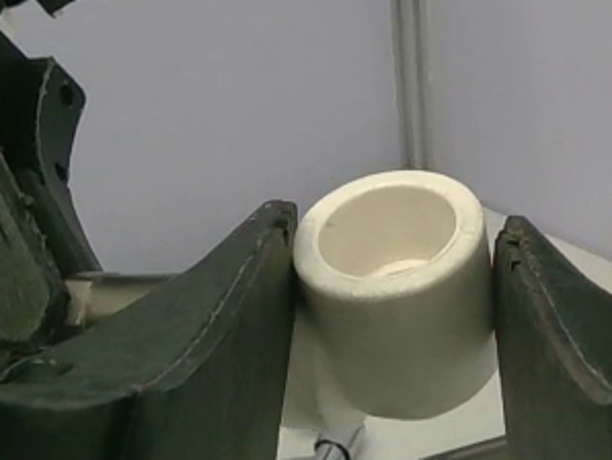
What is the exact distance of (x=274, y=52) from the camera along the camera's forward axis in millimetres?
842

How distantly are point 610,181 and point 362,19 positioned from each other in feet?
1.082

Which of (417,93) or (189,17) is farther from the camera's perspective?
(417,93)

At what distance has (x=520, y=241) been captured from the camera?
12.3cm

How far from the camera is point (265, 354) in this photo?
0.359 feet

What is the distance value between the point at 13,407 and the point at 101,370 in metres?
0.033

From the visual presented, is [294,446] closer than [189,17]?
Yes

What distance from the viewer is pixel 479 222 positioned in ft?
0.435

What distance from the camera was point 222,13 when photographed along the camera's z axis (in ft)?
2.617

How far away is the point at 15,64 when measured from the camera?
0.266 meters

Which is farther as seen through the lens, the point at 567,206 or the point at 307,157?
the point at 307,157

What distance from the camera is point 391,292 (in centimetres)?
12.4

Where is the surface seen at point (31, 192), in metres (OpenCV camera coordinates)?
(-0.075, -0.011, 0.234)

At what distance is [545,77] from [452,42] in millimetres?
137

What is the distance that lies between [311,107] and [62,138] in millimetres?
642

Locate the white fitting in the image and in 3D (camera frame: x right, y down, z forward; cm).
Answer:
[401, 319], at (1.5, 1.4, 12.6)

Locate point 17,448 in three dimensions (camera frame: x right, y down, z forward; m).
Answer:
(-0.016, 0.012, 0.050)

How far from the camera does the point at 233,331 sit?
93 millimetres
